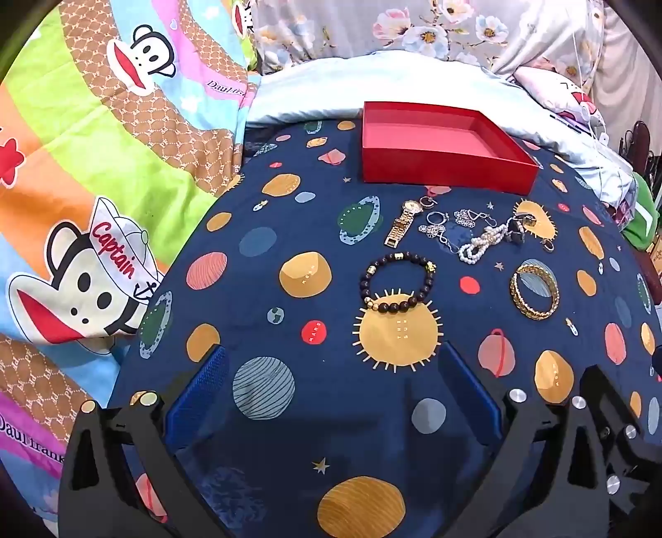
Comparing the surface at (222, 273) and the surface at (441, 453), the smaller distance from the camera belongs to the surface at (441, 453).
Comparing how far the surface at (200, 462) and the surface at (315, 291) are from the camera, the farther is the surface at (315, 291).
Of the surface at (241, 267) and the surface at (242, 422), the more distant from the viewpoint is the surface at (241, 267).
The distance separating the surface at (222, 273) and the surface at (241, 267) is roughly 0.020m.
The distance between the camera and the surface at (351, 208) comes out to 0.272m.
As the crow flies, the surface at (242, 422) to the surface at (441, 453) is 0.135m.
